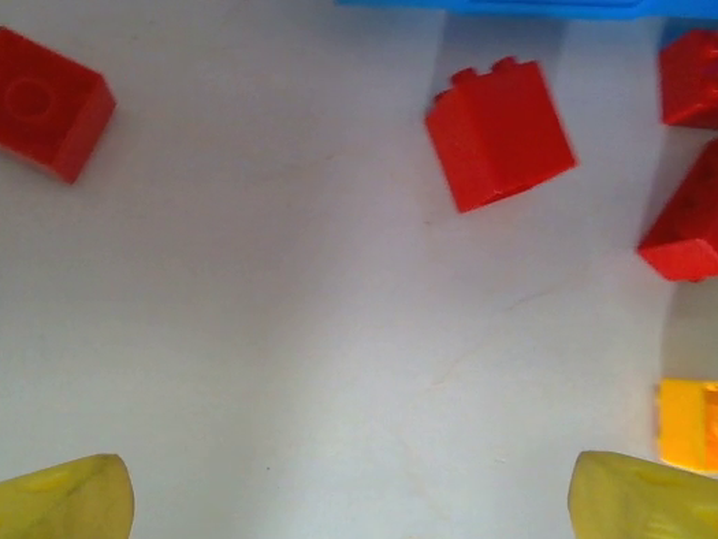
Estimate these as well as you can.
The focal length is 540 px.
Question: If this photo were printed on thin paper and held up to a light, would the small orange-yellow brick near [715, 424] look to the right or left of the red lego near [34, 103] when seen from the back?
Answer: left

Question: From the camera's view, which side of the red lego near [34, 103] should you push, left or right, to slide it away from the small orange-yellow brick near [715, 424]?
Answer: right

